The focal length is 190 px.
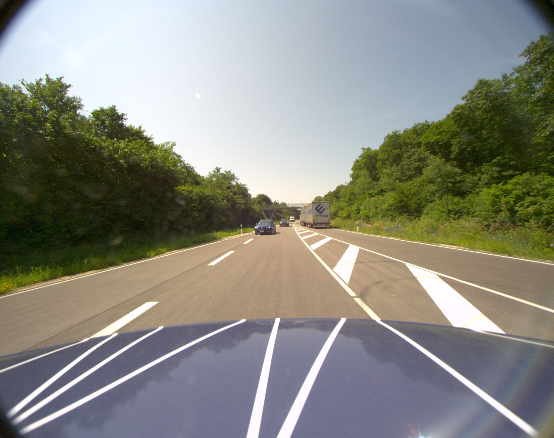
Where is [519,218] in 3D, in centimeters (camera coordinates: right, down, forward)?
(1383, -16, 1115)

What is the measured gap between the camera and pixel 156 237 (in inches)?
566

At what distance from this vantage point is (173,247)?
12.4 metres

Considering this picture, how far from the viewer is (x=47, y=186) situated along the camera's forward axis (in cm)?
953

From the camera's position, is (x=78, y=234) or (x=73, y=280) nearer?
(x=73, y=280)

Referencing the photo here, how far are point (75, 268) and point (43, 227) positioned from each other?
4.37m

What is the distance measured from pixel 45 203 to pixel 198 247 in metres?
7.30

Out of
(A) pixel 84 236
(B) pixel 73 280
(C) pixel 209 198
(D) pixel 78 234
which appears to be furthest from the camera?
(C) pixel 209 198

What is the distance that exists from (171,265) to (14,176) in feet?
25.8

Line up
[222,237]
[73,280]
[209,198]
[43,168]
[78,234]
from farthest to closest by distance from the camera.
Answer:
1. [209,198]
2. [222,237]
3. [78,234]
4. [43,168]
5. [73,280]

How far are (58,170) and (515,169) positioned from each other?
125ft

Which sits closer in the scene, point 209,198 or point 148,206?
point 148,206

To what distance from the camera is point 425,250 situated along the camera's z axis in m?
9.05

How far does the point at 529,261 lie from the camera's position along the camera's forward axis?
6.69m

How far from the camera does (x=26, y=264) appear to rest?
26.3 ft

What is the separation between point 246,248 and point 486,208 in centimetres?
1597

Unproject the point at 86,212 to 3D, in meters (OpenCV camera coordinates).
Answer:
(-10.80, -0.47, 10.93)

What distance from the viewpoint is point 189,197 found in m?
20.5

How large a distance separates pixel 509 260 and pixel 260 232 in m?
15.9

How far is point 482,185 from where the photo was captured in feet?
74.3

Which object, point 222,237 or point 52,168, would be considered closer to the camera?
point 52,168

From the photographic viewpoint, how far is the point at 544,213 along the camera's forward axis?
9645mm

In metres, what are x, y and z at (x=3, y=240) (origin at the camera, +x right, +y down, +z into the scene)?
(-11.44, 0.79, 8.11)
